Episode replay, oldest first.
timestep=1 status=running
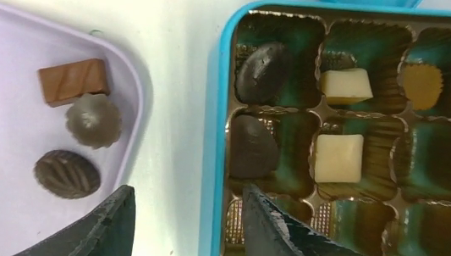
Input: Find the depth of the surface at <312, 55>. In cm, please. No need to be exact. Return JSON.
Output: {"answer_cm": 19}
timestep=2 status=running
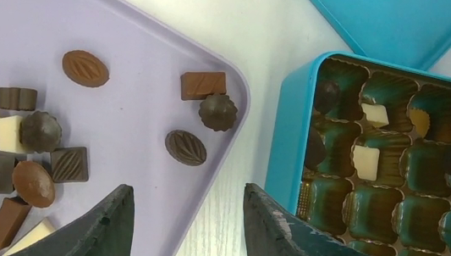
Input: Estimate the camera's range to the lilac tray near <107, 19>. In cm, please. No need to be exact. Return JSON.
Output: {"answer_cm": 29}
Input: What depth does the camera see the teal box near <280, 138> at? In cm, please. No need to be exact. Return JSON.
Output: {"answer_cm": 30}
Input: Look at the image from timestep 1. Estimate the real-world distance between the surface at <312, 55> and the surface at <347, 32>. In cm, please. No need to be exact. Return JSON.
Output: {"answer_cm": 2}
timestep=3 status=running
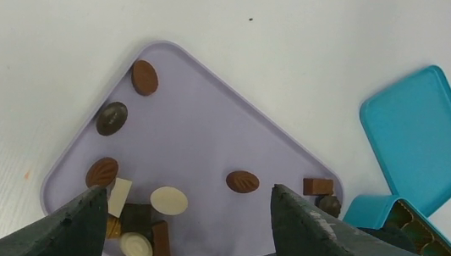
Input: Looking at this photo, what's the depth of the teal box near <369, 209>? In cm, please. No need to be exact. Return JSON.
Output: {"answer_cm": 45}
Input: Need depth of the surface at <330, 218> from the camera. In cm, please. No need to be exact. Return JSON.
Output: {"answer_cm": 11}
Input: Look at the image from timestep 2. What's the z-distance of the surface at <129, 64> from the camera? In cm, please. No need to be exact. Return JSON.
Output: {"answer_cm": 29}
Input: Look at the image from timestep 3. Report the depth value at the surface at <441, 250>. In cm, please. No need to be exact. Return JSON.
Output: {"answer_cm": 48}
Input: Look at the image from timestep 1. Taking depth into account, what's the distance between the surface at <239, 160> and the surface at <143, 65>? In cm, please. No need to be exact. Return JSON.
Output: {"answer_cm": 8}
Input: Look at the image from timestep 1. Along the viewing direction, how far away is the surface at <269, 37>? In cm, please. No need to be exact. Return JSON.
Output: {"answer_cm": 18}
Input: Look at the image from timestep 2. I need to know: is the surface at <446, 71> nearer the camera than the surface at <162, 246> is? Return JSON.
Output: {"answer": false}
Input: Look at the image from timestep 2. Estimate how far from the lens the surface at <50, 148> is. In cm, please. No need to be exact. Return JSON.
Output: {"answer_cm": 25}
